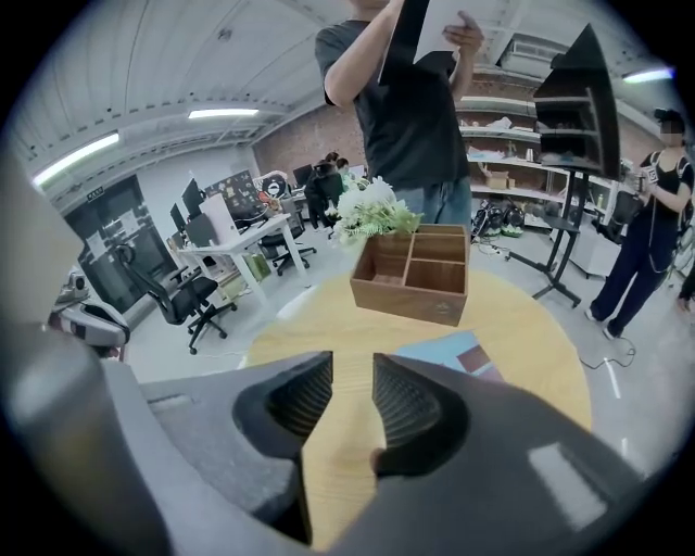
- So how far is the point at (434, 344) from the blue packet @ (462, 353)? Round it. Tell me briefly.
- They're about 4 cm apart.
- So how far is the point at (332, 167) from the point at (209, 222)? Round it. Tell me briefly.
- They're about 172 cm apart.
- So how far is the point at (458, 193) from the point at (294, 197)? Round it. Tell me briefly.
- They're about 350 cm apart.
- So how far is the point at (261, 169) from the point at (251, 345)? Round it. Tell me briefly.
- They're about 540 cm apart.
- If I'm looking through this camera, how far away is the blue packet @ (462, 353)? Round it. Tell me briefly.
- It's 19 cm away.
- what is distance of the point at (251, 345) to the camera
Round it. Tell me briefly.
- 30 cm from the camera.
